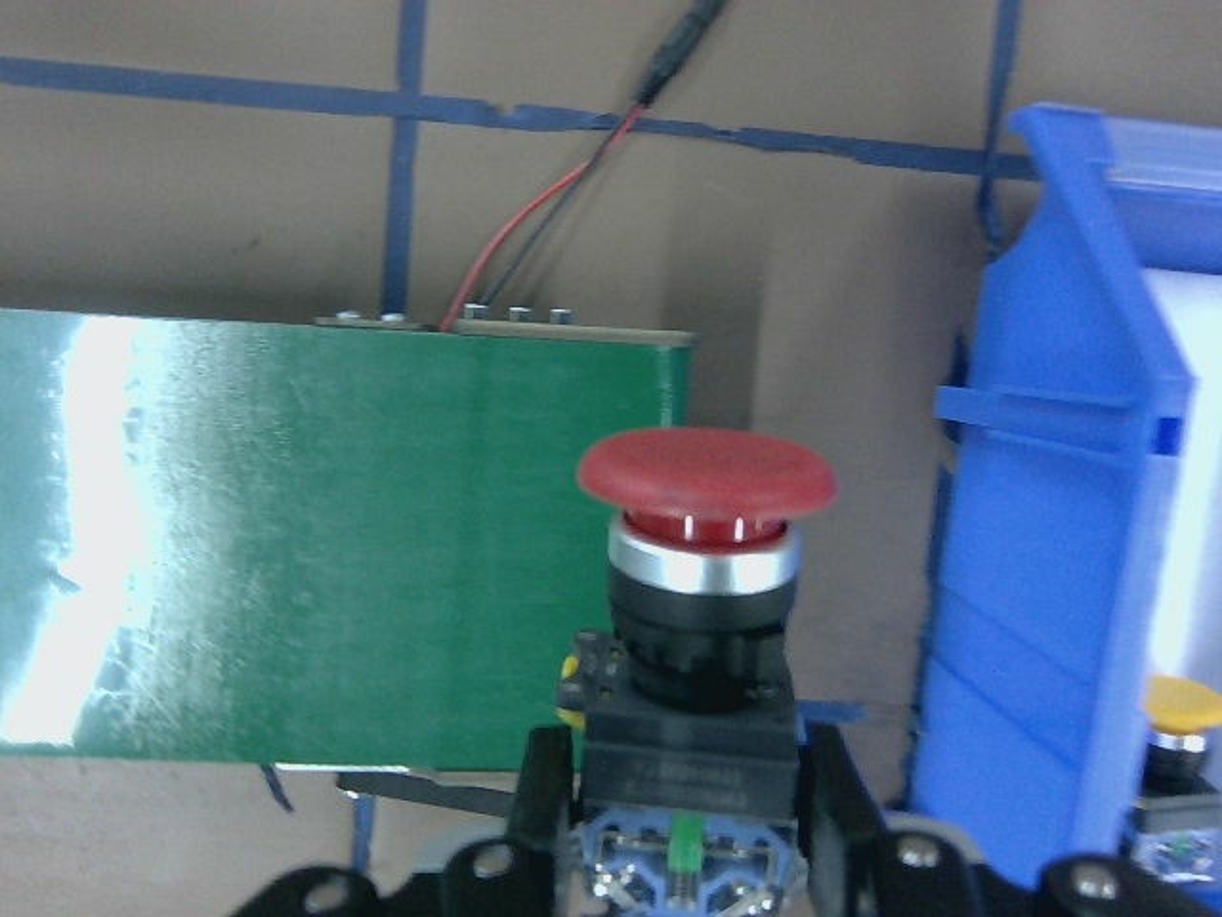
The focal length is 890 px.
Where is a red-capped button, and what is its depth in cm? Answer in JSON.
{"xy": [694, 486], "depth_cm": 13.8}
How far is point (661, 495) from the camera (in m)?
0.138
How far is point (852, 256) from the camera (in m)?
0.374
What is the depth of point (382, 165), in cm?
35.6
